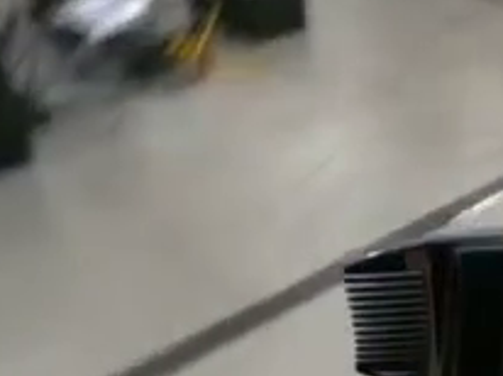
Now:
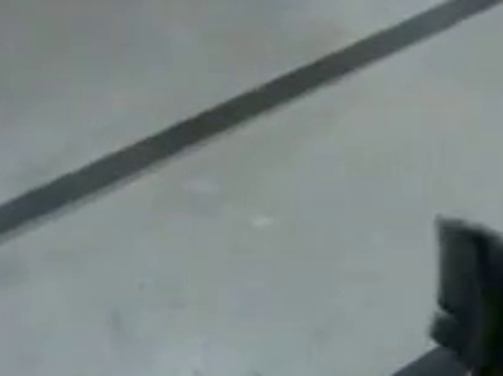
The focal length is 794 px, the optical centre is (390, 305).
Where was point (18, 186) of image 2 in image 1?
out of view
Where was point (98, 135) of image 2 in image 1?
out of view
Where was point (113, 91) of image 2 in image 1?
[52, 349]
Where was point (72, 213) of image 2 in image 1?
out of view
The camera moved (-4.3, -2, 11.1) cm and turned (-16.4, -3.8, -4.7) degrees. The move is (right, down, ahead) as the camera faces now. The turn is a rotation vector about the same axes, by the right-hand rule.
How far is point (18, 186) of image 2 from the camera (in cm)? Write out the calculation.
Match in image 1: out of view, so can't triangulate
Depth by eye ≈ 146.5 cm
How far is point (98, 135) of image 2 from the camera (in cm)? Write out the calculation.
Match in image 1: out of view, so can't triangulate
Depth by eye ≈ 154.0 cm
